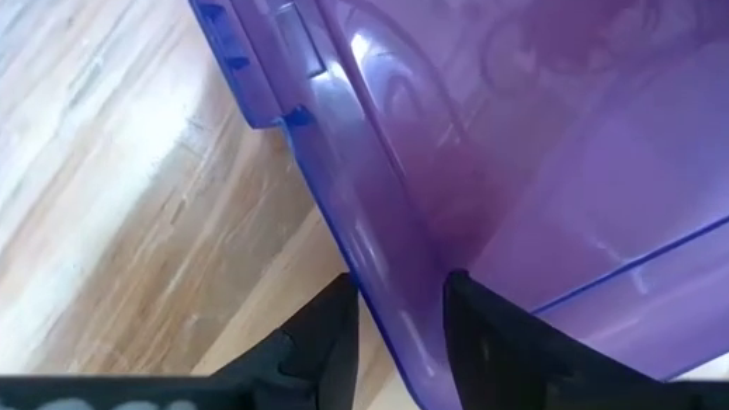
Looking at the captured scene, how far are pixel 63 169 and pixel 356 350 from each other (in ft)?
0.271

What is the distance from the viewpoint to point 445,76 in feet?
0.384

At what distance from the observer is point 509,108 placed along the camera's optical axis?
0.120 metres

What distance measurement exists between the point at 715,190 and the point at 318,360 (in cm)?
12.4

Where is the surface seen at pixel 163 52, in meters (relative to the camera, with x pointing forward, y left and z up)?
(0.112, 0.049, 0.037)

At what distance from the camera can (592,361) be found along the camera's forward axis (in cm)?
6.3

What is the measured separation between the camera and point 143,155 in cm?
11.2

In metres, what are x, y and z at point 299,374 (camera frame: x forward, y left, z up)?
(0.060, 0.009, -0.023)

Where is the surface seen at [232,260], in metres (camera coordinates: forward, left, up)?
(0.116, 0.034, -0.014)

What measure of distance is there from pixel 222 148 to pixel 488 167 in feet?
0.225

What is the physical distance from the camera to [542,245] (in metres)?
0.123

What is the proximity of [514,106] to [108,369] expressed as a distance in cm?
12.3

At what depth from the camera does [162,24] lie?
0.366ft

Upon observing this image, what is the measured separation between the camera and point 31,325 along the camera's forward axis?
10.9cm

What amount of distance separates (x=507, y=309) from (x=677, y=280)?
0.076m

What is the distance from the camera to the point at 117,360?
112 millimetres

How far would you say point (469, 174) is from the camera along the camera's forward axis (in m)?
0.120
